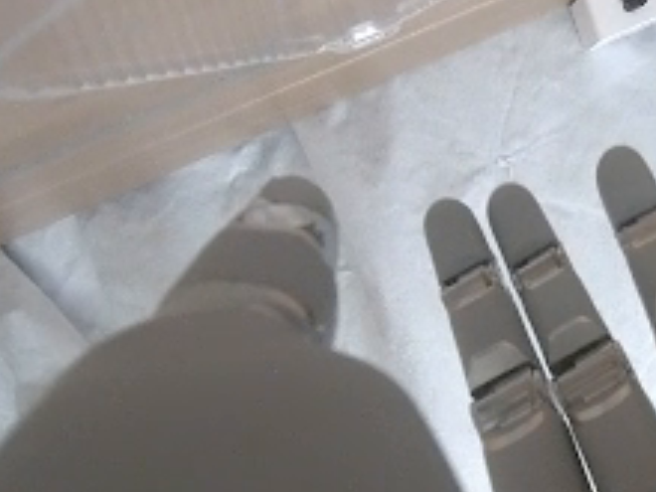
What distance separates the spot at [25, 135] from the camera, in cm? Around 44.1 centimeters.
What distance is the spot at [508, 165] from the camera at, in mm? Around 719 millimeters.
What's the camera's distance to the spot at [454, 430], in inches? Around 30.0 inches.
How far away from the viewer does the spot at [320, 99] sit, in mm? Around 694 millimeters.
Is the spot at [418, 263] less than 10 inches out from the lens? Nope.
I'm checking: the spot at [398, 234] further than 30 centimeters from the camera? Yep.
